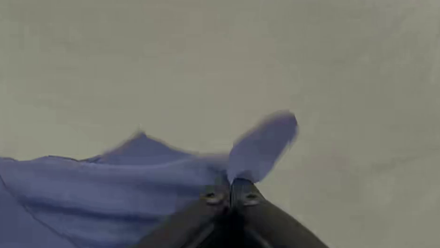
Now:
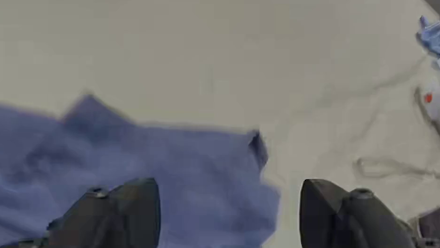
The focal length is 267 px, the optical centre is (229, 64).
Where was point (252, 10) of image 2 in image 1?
[312, 128]
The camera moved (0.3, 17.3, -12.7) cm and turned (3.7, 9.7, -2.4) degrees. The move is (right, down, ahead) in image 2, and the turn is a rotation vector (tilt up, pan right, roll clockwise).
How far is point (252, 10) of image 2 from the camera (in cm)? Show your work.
Same point in image 1: (312, 128)
Lens distortion: too large to triangulate
Depth ≈ 40.7 cm
